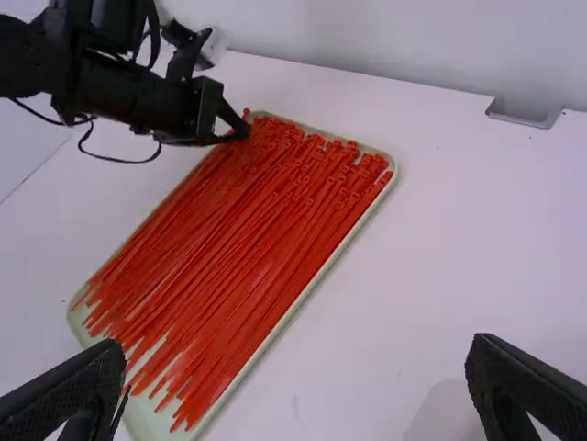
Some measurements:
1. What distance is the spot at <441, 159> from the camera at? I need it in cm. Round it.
about 38 cm
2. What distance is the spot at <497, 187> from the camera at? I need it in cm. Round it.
about 34 cm
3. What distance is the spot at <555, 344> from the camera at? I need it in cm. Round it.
about 25 cm
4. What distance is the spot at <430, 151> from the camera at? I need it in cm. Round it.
about 39 cm
